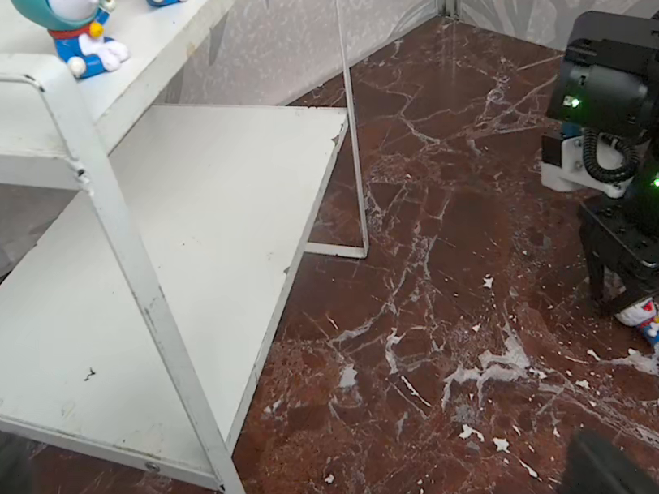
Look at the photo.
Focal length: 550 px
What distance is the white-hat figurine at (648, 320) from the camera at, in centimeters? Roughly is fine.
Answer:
About 47 centimeters.
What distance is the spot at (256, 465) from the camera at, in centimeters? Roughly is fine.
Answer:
About 44 centimeters.
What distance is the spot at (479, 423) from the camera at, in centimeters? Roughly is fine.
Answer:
About 45 centimeters.
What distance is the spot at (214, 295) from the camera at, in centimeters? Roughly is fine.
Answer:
About 34 centimeters.
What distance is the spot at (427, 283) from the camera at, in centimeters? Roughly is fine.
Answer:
About 54 centimeters.
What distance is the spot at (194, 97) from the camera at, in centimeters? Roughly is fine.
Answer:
About 72 centimeters.
